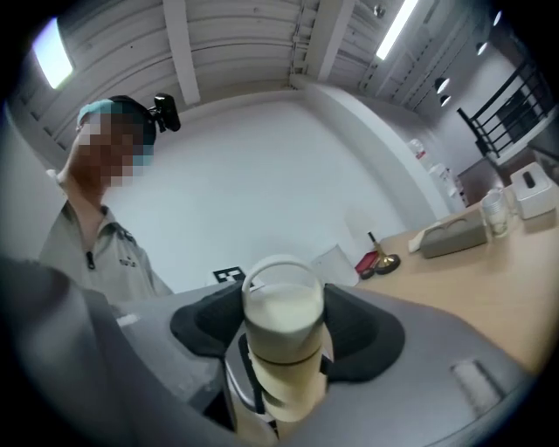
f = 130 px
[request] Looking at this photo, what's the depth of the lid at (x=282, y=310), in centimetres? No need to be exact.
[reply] 8 cm
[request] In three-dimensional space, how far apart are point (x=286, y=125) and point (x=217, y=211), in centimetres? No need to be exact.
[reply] 101 cm
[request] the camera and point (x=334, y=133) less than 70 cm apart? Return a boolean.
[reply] false
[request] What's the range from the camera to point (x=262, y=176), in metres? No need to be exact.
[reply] 0.86 m
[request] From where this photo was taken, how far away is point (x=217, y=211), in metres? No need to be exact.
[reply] 0.73 m
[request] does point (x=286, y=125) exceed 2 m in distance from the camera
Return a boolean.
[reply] false
